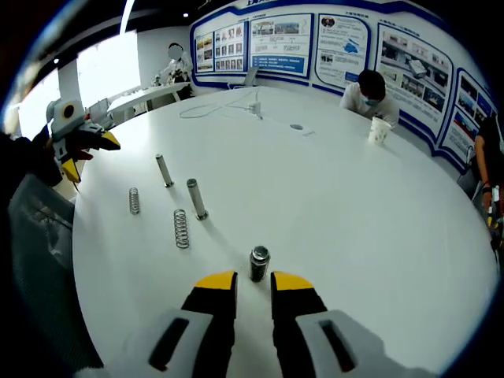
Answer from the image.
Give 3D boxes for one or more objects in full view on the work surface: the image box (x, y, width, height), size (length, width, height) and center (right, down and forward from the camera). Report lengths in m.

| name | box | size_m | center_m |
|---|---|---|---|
| metal cylinder | [250, 246, 20, 36] | [0.013, 0.012, 0.060] | [0.005, 0.069, 0.131] |
| metal cylinder | [187, 179, 21, 41] | [0.013, 0.010, 0.058] | [-0.064, 0.015, 0.188] |

